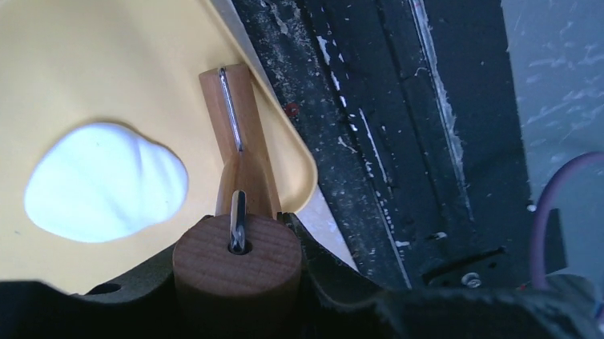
### the dumpling wrapper, width
Tell me briefly.
Close to 9.3 centimetres.

### How far is the yellow tray seen at [45, 40] from the dumpling wrapper seen at [107, 182]? Tell me briefly.
Best guess: 9.8 centimetres.

### What's the z-distance of the yellow tray from the camera? Tell me briefly.
I'd say 20.8 centimetres.

### Identify the one closer to the camera: the dumpling wrapper or the wooden rolling pin. Tell me briefly.
Pretty sure it's the wooden rolling pin.

